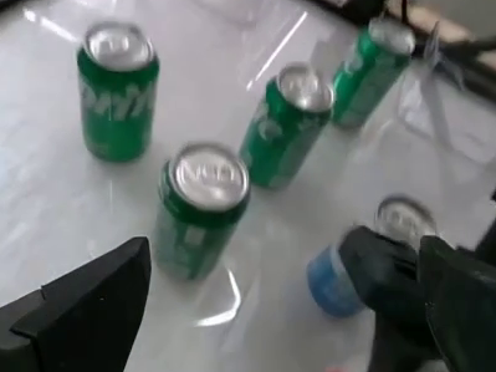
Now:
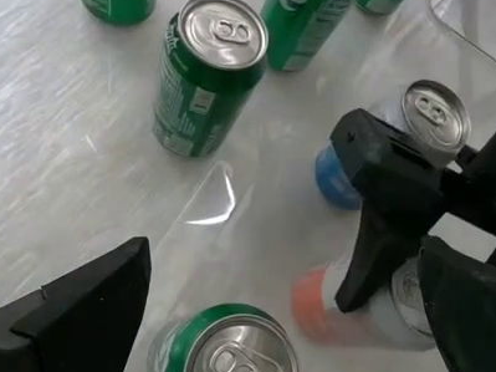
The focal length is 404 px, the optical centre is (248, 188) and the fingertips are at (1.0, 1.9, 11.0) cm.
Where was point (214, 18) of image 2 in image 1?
[200, 164]
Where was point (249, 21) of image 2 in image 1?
[231, 164]
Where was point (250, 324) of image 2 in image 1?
out of view
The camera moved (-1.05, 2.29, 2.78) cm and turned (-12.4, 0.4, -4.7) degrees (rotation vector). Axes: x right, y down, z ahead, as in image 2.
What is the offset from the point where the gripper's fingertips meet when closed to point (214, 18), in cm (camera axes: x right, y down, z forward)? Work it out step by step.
Match in image 1: (200, 164)
Lens distortion: small
With the camera's turn undone = (200, 164) rotated by (12.4, -0.4, 4.7) degrees = (201, 70)
Parallax in y = 70 - 18 = 52 px
Pixels from centre = 70 - 188 = -118 px
Depth = (focal length × move down - pixels from centre × move ahead) / parallax = (404 × 2.29 - (-118) × 2.78) / 52 = (925.16 - (-328.04)) / 52 = 1253.2 / 52 = 24.1 cm
Right of the camera = (x - centre x) × depth / focal length = (214 - 248) × 24.1 / 404 = -2.0 cm
Down from the camera = (y - centre y) × depth / focal length = (18 - 188) × 24.1 / 404 = -10.1 cm
From the fingertips = (right, down, depth) - fingertips = (-2.0, -10.1, 24.1) - (1.0, 1.9, 11.0) = (-3.0, -12.0, 13.1) cm
Between the fingers? no
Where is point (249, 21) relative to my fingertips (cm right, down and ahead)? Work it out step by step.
Match in image 1: (231, 164)
Lens distortion: small
With the camera's turn undone = (231, 164) rotated by (12.4, -0.4, 4.7) degrees = (233, 72)
Parallax in y = 72 - 21 = 51 px
Pixels from centre = 72 - 188 = -116 px
Depth = (focal length × move down - pixels from centre × move ahead) / parallax = (404 × 2.29 - (-116) × 2.78) / 51 = (925.16 - (-322.48)) / 51 = 1247.64 / 51 = 24.5 cm
Right of the camera = (x - centre x) × depth / focal length = (249 - 248) × 24.5 / 404 = 0.1 cm
Down from the camera = (y - centre y) × depth / focal length = (21 - 188) × 24.5 / 404 = -10.1 cm
From the fingertips = (right, down, depth) - fingertips = (0.1, -10.1, 24.5) - (1.0, 1.9, 11.0) = (-0.9, -12.0, 13.5) cm
Between the fingers? no
